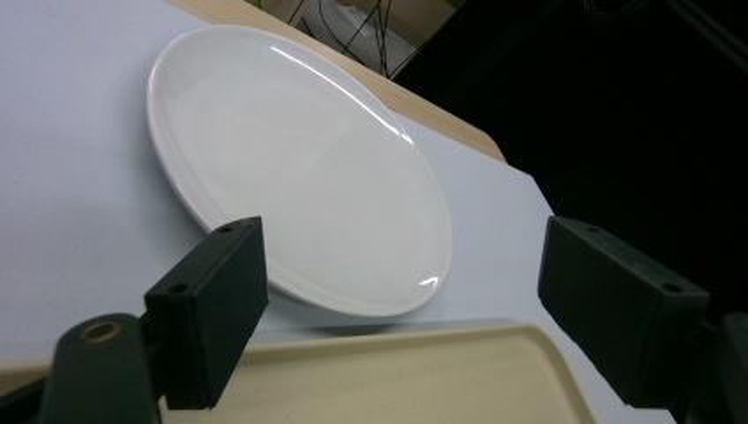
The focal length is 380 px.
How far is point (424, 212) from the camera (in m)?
0.278
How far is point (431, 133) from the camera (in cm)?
39.4
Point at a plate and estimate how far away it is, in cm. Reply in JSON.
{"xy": [302, 177], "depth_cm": 23.4}
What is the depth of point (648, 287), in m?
0.067
